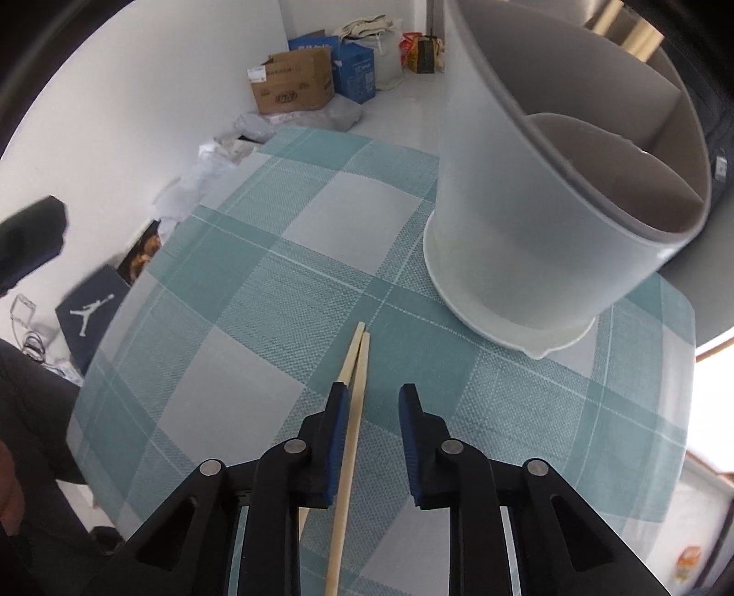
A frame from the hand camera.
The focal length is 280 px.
The camera is separated from the point at (343, 200) by 180 mm.
The estimated depth of the point at (356, 244) from the camera is 164 mm.
Along the camera's viewing axis, the point at (360, 154) is 201 mm out.
The z-distance from the camera to the point at (180, 206) is 600 mm.
Checking the point at (386, 418) against the point at (540, 480), the one with less depth is the point at (540, 480).
Measured in 3D, the distance from the point at (356, 244) to the point at (386, 418) is 100 mm.
The distance between the lens and the point at (215, 317) is 148 mm.
